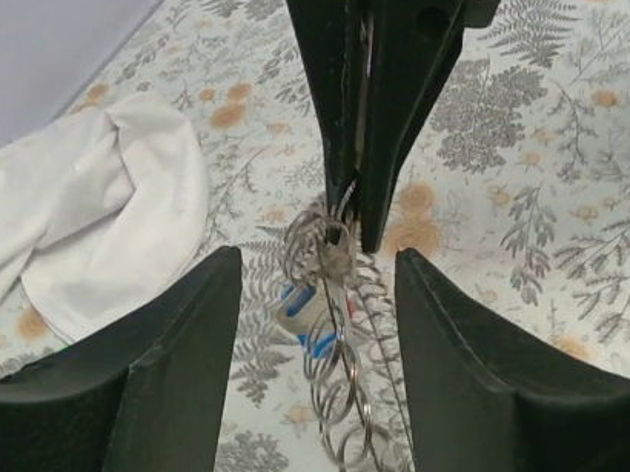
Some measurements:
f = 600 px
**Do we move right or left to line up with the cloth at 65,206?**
left

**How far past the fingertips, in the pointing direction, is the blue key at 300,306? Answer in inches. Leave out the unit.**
0.3

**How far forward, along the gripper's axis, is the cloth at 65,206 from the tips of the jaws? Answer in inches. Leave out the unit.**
9.5

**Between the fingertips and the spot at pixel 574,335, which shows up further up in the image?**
the fingertips

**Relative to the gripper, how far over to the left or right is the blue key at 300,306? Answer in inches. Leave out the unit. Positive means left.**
0.2

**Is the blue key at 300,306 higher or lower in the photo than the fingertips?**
lower

